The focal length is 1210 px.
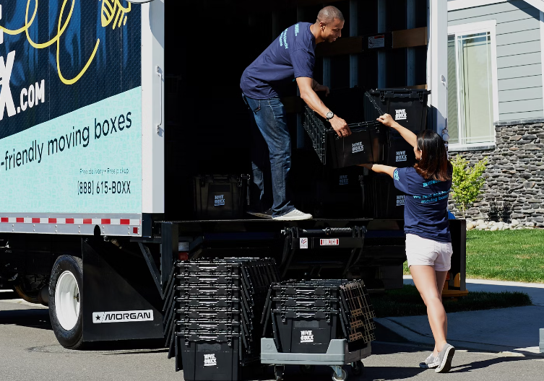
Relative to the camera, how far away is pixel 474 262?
57.1 feet

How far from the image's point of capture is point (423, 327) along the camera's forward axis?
12.0 m

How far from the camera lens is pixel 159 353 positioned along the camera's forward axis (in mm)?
11025

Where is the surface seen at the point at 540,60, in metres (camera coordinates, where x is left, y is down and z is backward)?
(-4.88, -2.35, -21.92)

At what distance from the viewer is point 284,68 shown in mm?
10888

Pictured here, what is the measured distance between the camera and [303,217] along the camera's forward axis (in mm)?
10427

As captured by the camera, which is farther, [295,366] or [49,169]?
[49,169]

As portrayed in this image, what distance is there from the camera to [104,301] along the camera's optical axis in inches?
422

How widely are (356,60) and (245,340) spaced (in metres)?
3.93

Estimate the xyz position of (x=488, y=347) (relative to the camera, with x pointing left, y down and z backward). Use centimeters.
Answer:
(-195, 141, -1089)

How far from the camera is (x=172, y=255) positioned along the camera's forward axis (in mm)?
9741

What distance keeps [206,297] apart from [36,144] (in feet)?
10.1

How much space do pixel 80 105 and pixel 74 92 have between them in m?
0.16

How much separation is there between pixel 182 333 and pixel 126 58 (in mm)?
2357

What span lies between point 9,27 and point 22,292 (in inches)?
118

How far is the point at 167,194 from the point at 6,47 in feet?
7.01

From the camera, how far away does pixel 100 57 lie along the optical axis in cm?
1047

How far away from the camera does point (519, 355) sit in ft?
34.0

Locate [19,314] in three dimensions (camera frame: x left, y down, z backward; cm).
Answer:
(306, 151, -1483)
